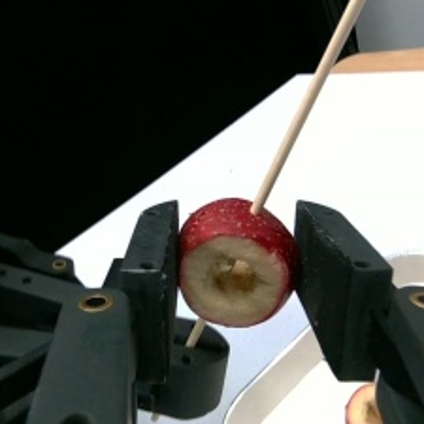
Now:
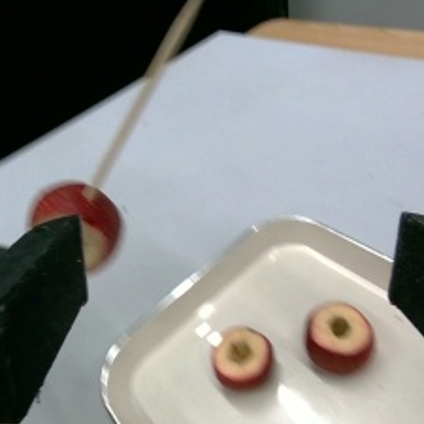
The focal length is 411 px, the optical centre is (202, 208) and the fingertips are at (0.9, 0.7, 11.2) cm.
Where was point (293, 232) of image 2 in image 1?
[416, 267]
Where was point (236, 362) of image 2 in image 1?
out of view
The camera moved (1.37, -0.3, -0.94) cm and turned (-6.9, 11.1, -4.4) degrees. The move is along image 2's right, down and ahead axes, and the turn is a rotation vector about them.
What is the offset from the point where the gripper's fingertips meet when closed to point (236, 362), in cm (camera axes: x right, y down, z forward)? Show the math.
Same point in image 1: out of view, so can't triangulate
Estimated depth ≈ 19.1 cm
Right of the camera = (x − centre x) × depth / focal length = (236 − 202) × 19.1 / 411 = 1.6 cm
Down from the camera = (y − centre y) × depth / focal length = (362 − 208) × 19.1 / 411 = 7.2 cm
Offset = (right, down, depth) − fingertips = (1.6, 7.2, 19.1) − (0.9, 0.7, 11.2) = (0.7, 6.5, 7.9) cm
If I closed now, would that point be between the fingertips? no
